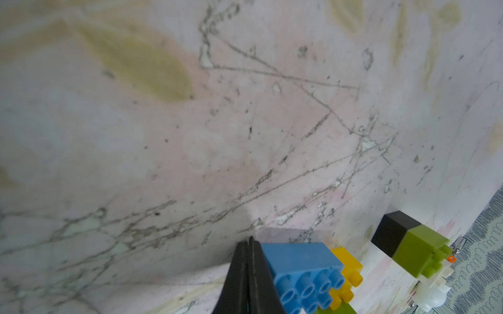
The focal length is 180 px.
<question>To be at the green brick near column 421, row 251, must the blue brick near column 306, row 267 go farther from the camera or closer to it?</question>
<answer>Farther</answer>
<question>From the camera's view, is my hand to the right of the small yellow square plastic brick near column 343, row 295? Write 1 for yes and 0 for no.</question>
<answer>0</answer>
<question>Judging by the picture, is the gripper right of the blue brick near column 306, row 267 or left of it?</question>
<answer>Left</answer>
<question>Which side should the gripper move toward to increase its distance from the green brick near column 421, row 251?</question>
<answer>Left</answer>
